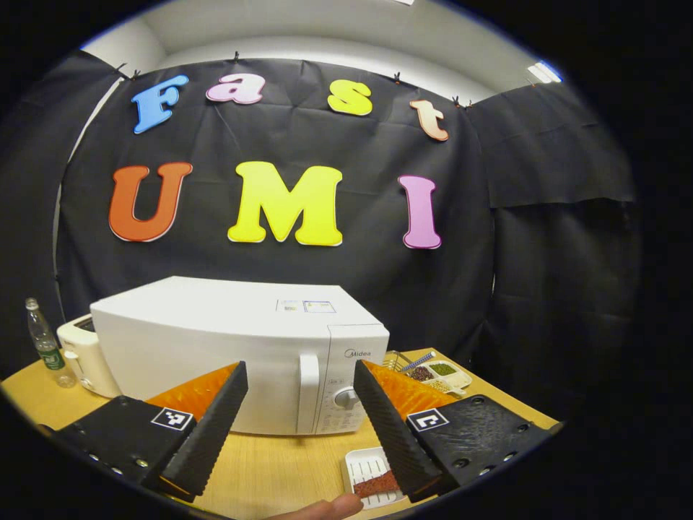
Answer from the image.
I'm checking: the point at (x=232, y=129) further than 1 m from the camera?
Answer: no
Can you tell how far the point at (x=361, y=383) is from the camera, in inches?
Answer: approximately 5.3 in
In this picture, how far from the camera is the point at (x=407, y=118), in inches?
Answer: approximately 31.6 in
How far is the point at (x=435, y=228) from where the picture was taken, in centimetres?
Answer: approximately 79.4 cm
